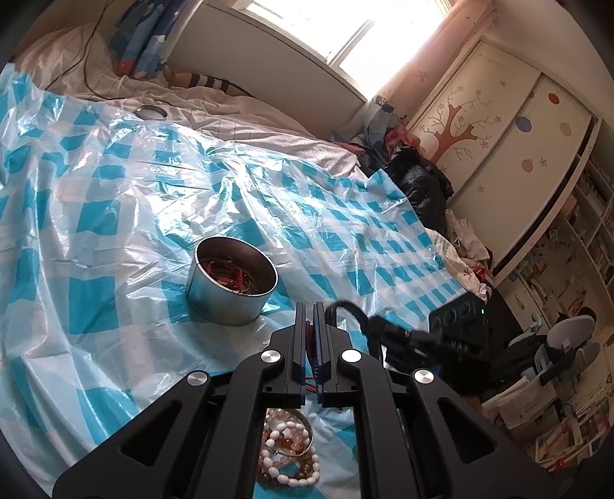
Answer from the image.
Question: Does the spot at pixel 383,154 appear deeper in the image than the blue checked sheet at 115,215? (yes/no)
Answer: Yes.

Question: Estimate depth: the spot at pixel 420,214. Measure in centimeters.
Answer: 91.6 centimeters.

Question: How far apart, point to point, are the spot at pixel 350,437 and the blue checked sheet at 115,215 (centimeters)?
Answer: 36.8 centimeters.

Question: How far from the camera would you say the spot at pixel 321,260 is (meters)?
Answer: 0.425 meters.

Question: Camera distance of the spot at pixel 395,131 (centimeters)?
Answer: 129.0 centimeters.

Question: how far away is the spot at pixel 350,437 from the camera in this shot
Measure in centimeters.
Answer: 19.1 centimeters.

